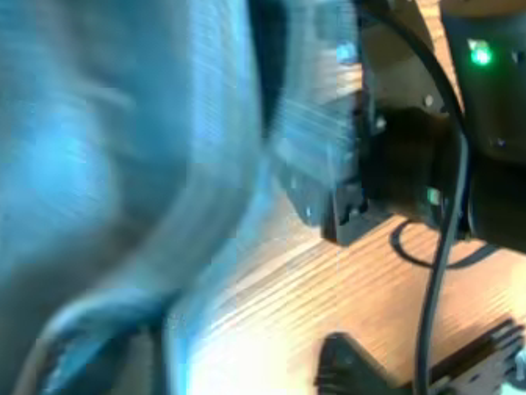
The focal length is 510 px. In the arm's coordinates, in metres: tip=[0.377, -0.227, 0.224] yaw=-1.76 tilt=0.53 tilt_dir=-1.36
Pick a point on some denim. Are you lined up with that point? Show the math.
Denim: at (25, 97)
Where the gripper would land: (49, 140)
Offset right in the picture ≈ -0.010 m
Offset up in the picture ≈ 0.024 m
Picture right, in the arm's axes = (cos(yaw), sin(yaw)) = (cos(-1.76), sin(-1.76)) = (-0.188, -0.982)
Picture up, in the arm's axes = (-sin(yaw), cos(yaw)) = (0.982, -0.188)
Move = offset right × picture right + offset up × picture up = -0.010 × (-0.188, -0.982) + 0.024 × (0.982, -0.188) = (0.025, 0.005) m
Target = tip + move = (0.377, -0.227) + (0.025, 0.005) = (0.402, -0.222) m
Distance to move = √(0.025² + 0.005²) = 0.025 m
Lined up (within 0.02 m)? 0.025 ≥ 0.02, so no
